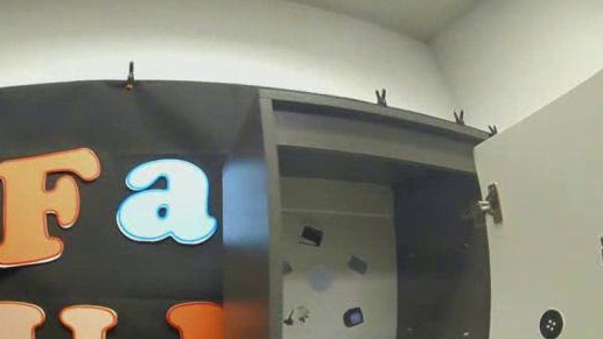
From the camera's viewpoint, the farther of the spot at (x=415, y=84) and the spot at (x=367, y=303) is the spot at (x=415, y=84).
The spot at (x=107, y=164) lies at roughly 85 centimeters from the camera.
Along the camera's viewing axis, the spot at (x=65, y=273) is 69 centimeters out.
The spot at (x=377, y=142) appears at a camera distance of 56 centimeters.
The spot at (x=146, y=15) sits 157 centimeters from the camera.
From the viewpoint of this photo, the spot at (x=320, y=21) is 193 centimeters away.
